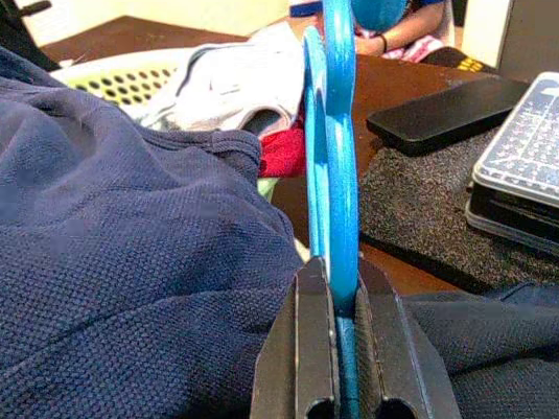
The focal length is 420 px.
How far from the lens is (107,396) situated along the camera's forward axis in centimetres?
8.6

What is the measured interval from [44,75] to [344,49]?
10.30 inches

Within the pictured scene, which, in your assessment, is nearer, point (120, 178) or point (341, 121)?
point (341, 121)

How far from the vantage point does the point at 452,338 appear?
13.5cm

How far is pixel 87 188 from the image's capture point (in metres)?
0.131

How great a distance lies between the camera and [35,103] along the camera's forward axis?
8.17 inches

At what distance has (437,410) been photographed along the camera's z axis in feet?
0.205

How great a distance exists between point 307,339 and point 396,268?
199 millimetres

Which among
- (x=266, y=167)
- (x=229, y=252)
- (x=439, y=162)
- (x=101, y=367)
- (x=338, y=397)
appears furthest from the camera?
(x=439, y=162)

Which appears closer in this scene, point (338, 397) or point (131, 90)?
point (338, 397)

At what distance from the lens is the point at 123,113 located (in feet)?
0.690

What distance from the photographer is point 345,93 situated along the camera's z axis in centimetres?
8.3

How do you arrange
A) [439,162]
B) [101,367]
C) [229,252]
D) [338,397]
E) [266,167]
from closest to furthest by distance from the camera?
1. [338,397]
2. [101,367]
3. [229,252]
4. [266,167]
5. [439,162]

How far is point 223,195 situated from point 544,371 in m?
0.117

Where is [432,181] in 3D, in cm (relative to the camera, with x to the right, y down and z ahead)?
(11.2, -2.1, 30.6)

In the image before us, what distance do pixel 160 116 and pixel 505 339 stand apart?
203 millimetres

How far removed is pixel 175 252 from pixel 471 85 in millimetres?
387

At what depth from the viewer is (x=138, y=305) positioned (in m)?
0.099

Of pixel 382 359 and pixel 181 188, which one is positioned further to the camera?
pixel 181 188

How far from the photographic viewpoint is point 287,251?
0.478ft

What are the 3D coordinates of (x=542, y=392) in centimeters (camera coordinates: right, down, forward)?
(7.8, 5.4, 12.1)

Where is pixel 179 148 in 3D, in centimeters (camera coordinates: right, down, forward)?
(-4.7, -2.9, 20.3)

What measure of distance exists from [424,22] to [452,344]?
1051 millimetres
